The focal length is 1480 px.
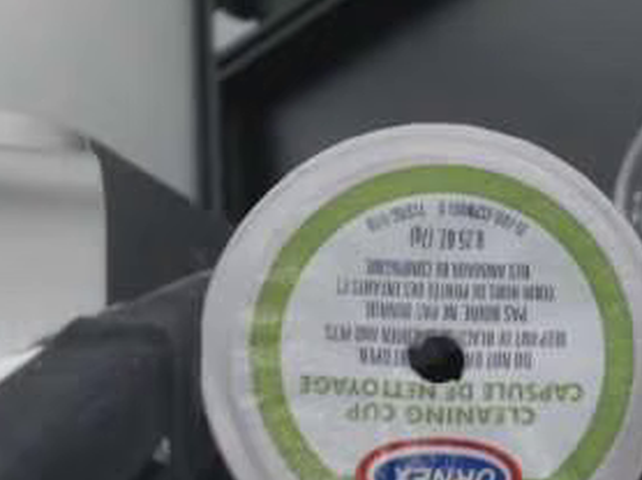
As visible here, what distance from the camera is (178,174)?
0.727m

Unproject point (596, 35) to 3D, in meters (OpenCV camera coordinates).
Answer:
(0.112, -0.083, 0.593)

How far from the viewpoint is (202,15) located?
76.0cm

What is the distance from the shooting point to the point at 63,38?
700mm

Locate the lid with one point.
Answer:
(435,361)

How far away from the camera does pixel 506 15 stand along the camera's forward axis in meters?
0.633

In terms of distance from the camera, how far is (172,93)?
74.4 centimetres

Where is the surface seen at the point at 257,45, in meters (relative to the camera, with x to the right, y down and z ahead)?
(-0.031, -0.095, 0.724)

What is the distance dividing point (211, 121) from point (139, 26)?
2.52 inches

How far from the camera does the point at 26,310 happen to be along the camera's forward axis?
0.168 metres

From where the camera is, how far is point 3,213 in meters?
0.175

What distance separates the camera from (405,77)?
664mm
